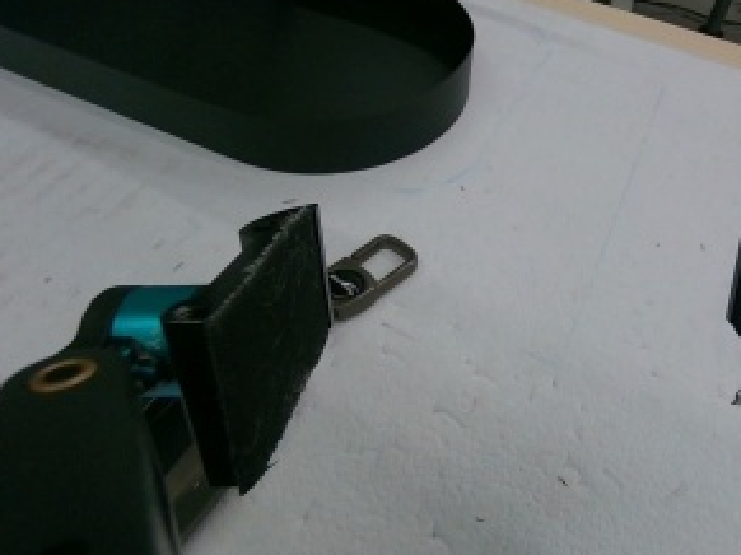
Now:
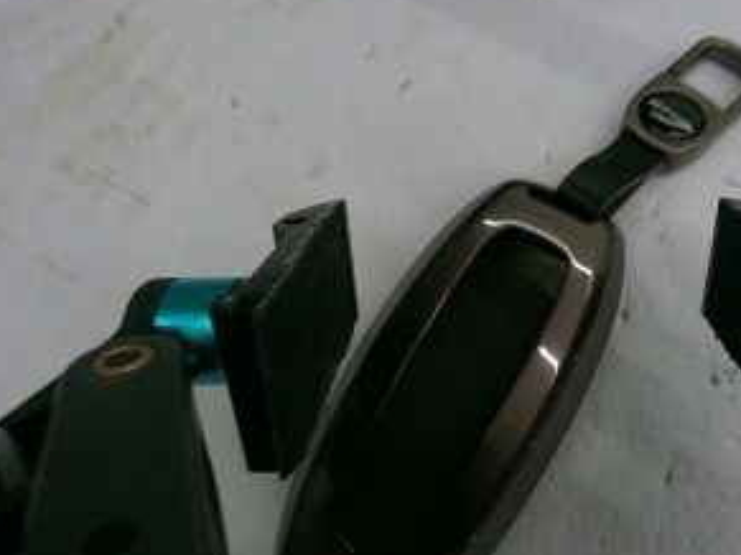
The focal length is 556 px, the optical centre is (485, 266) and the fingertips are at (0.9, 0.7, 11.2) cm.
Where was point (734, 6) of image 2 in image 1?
[412, 214]
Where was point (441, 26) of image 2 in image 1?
[212, 227]
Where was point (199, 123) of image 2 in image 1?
[16, 293]
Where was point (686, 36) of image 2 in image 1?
[374, 234]
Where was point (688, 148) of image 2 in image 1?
[349, 305]
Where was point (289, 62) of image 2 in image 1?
[96, 251]
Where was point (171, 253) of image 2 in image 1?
out of view
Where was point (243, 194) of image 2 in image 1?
[39, 343]
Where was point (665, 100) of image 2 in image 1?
[342, 275]
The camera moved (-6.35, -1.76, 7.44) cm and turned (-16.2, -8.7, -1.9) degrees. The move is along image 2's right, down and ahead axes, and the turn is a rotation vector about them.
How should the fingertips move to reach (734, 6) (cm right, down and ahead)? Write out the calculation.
Match in image 1: (412, 214)
Lens distortion: small
Without the rotation = (412, 214) rotated by (16.2, 8.7, 1.9) degrees = (500, 46)
Disparity in x = 500 - 734 = -234 px
Pixels from centre = 500 - 485 = 15 px
Depth = (focal length · move right - pixels from centre · move ahead) / disparity = (556 · (-6.35) - 15 · 7.44) / (-234) = (-3530.6 - 111.6) / (-234) = -3642.2 / (-234) = 15.6 cm
Right of the camera ≈ 7.1 cm
Down from the camera ≈ -7.4 cm
From the fingertips = (right, down, depth) - fingertips = (7.1, -7.4, 15.6) - (0.9, 0.7, 11.2) = (6.2, -8.1, 4.4) cm
Between the fingers? no
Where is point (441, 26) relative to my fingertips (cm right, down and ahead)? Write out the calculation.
Match in image 1: (212, 227)
Lens distortion: small
Without the rotation = (212, 227) rotated by (16.2, 8.7, 1.9) degrees = (301, 61)
Disparity in x = 301 - 441 = -140 px
Pixels from centre = 301 - 485 = -184 px
Depth = (focal length · move right - pixels from centre · move ahead) / disparity = (556 · (-6.35) - (-184) · 7.44) / (-140) = (-3530.6 - (-1368.96)) / (-140) = -2161.64 / (-140) = 15.4 cm
Right of the camera = (x - centre x) · depth / focal length = (441 - 485) · 15.4 / 556 = -1.2 cm
Down from the camera = (y - centre y) · depth / focal length = (26 - 266) · 15.4 / 556 = -6.6 cm
From the fingertips = (right, down, depth) - fingertips = (-1.2, -6.6, 15.4) - (0.9, 0.7, 11.2) = (-2.1, -7.3, 4.2) cm
Between the fingers? no
